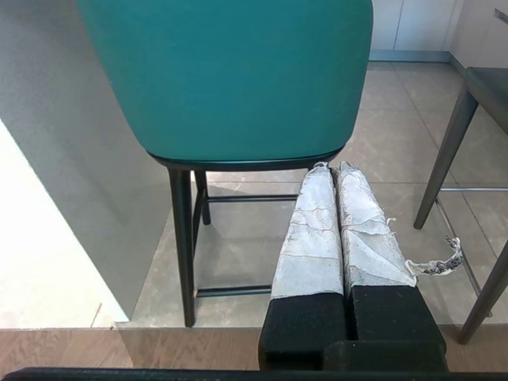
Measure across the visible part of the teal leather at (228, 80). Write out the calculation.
Physical size ≈ 34.3 cm
Edges: (109, 80), (363, 80)
Size in pixels = 363 − 109 = 254 px
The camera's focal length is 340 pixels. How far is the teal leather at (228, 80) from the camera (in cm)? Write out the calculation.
Distance from the camera = focal length × physical size ÷ size in pixels = 340 × 34.3 ÷ 254 = 45.9 cm
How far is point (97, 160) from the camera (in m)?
0.764
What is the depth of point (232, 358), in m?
0.858
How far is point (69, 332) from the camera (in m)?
0.895
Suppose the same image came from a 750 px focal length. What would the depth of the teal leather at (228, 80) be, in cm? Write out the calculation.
Distance from the camera = focal length × physical size ÷ size in pixels = 750 × 34.3 ÷ 254 = 101.3 cm
